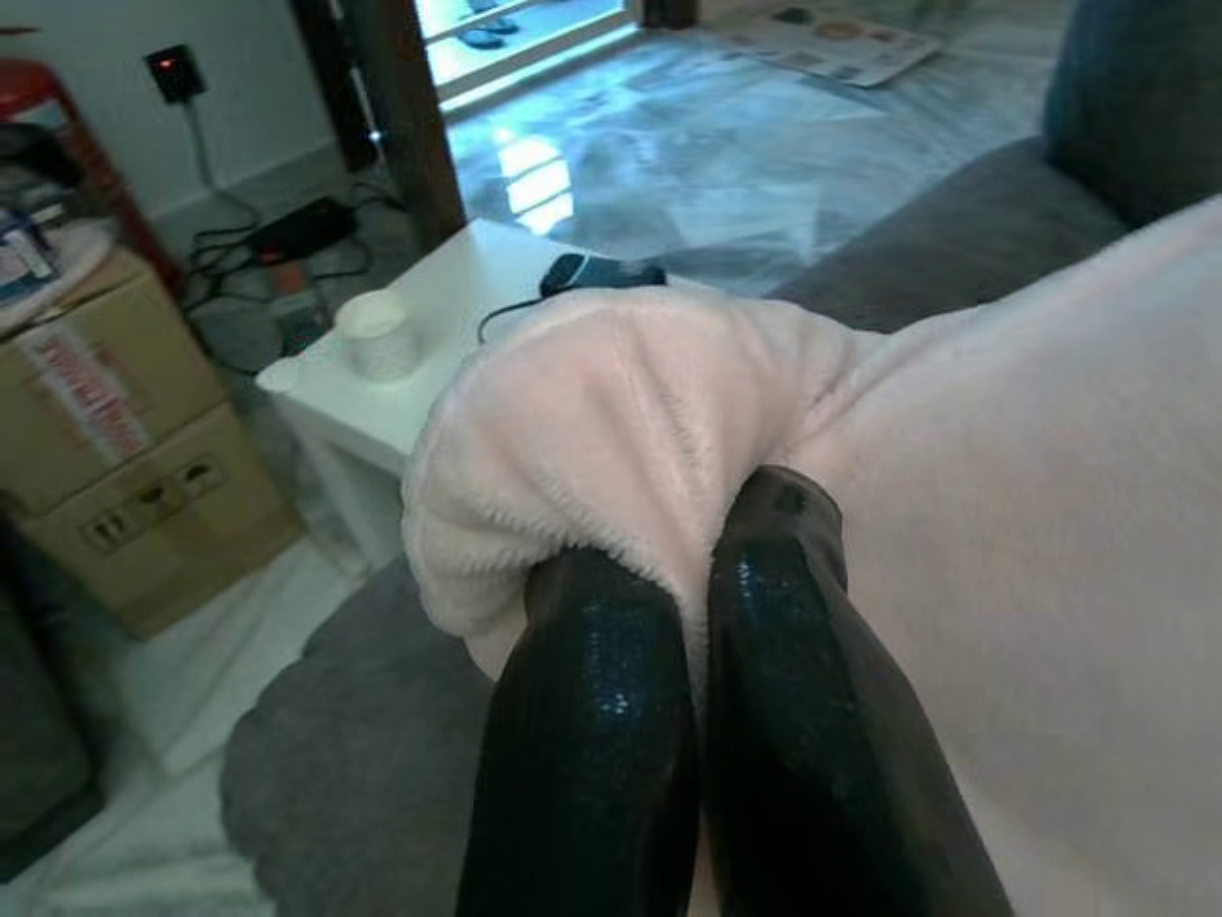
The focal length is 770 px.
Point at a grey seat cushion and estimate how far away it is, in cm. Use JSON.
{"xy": [1007, 220], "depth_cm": 45.0}
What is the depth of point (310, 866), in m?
0.24
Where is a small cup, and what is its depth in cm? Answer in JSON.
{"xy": [371, 323], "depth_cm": 70.3}
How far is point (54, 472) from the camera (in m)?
0.78
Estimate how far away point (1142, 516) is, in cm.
9.6
